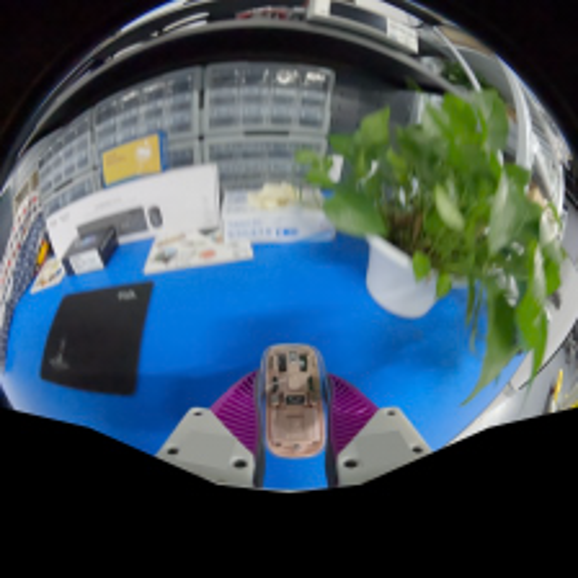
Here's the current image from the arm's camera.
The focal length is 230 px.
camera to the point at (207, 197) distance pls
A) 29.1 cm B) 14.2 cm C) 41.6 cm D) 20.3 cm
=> C
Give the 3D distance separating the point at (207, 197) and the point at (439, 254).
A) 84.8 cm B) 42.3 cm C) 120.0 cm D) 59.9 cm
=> B
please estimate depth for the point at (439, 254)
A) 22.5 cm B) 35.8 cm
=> A
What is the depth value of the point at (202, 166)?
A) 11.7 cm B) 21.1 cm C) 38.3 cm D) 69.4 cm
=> C
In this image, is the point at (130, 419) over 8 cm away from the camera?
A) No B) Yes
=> B
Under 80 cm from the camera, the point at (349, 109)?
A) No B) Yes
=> B
